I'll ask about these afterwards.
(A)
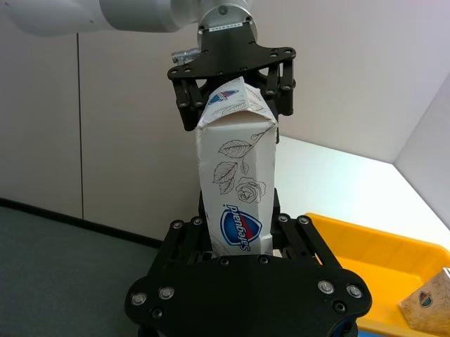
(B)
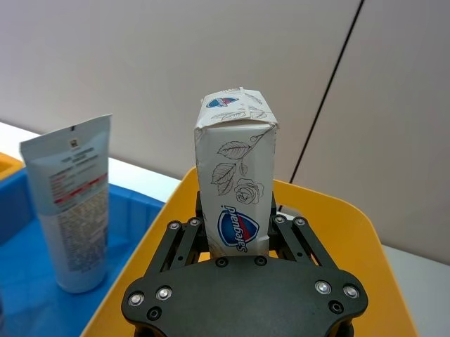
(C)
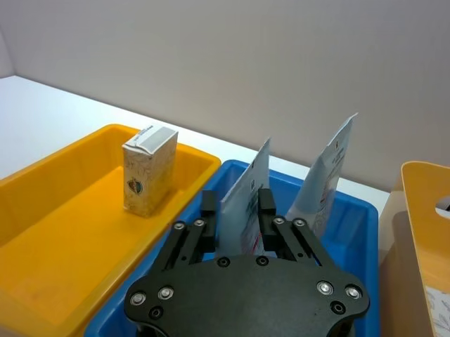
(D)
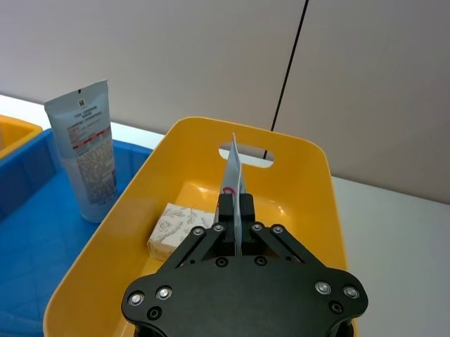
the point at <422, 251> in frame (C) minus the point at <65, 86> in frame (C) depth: -0.297 m.
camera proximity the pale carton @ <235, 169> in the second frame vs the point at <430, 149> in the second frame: The pale carton @ <235, 169> in the second frame.
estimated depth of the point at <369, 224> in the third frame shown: 0.270 m.
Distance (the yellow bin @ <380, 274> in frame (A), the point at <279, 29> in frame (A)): 0.633 m.
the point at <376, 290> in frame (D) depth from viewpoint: 0.340 m.
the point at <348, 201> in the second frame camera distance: 0.445 m.
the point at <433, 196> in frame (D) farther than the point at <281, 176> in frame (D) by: 0.133 m.
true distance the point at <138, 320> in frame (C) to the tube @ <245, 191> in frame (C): 0.088 m.
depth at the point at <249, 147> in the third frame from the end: 0.114 m.
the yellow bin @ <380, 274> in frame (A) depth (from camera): 0.439 m.
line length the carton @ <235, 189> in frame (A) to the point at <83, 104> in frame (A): 0.936 m.
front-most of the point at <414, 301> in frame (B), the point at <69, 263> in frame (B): The point at <69, 263> in frame (B).
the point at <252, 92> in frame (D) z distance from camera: 0.474 m.
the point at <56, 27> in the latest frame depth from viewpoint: 0.476 m.
